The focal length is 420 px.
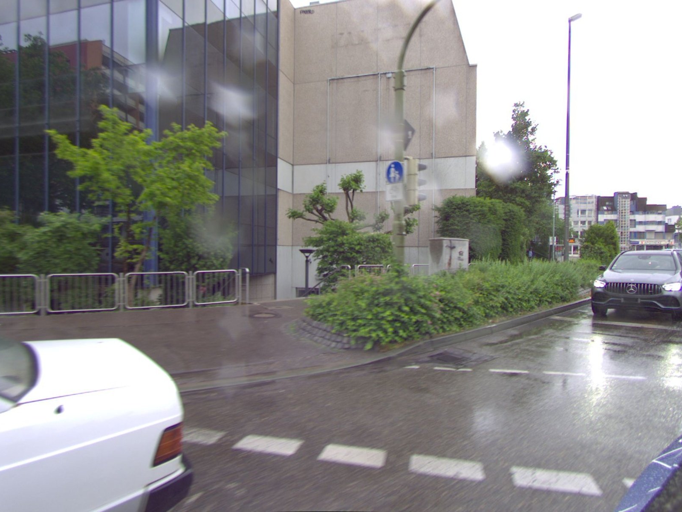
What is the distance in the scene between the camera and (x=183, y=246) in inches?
410

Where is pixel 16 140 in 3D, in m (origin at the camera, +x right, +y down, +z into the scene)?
(-11.65, -3.99, 14.77)

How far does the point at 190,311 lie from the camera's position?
9333 millimetres

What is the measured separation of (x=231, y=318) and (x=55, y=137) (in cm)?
504

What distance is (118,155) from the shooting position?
9075 millimetres

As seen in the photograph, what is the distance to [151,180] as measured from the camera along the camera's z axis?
31.5ft

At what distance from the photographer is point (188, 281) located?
9.96 metres

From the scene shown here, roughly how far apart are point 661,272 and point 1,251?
591 inches

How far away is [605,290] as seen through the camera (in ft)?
35.0

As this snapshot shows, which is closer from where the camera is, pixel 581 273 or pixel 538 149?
pixel 581 273

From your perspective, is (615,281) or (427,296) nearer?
(427,296)

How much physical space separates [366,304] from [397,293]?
605 mm

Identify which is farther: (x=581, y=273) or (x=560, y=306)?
(x=581, y=273)

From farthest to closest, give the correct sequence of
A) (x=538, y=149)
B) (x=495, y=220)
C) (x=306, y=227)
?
(x=538, y=149), (x=306, y=227), (x=495, y=220)

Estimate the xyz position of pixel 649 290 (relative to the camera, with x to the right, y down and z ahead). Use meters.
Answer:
(7.20, 0.78, 10.14)

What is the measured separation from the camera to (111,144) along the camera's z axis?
9.17 m

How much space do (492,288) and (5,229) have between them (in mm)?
10887

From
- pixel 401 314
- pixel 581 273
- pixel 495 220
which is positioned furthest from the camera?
pixel 495 220

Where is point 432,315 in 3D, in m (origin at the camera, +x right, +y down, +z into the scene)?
(1.64, 1.02, 7.64)

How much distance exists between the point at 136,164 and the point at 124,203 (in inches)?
36.4

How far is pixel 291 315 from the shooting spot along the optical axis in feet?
29.8

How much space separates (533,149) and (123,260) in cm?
2919

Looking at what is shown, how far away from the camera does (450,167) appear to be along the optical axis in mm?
22741
